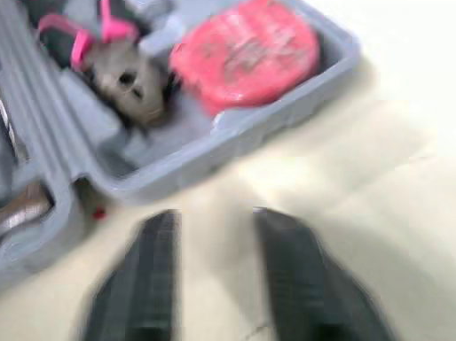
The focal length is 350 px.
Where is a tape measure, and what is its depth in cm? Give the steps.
Location: (244, 52)
Opposite edges: (194, 91), (301, 18)
Span in the image = √((301 − 194)² + (91 − 18)²) = 130 px
Physical span ≈ 5.7 cm
Distance from the camera = focal length × physical span / span in the image = 350 × 5.7 / 130 = 15.3 cm
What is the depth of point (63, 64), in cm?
17.7
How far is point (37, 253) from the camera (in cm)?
13.2
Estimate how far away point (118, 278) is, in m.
0.068
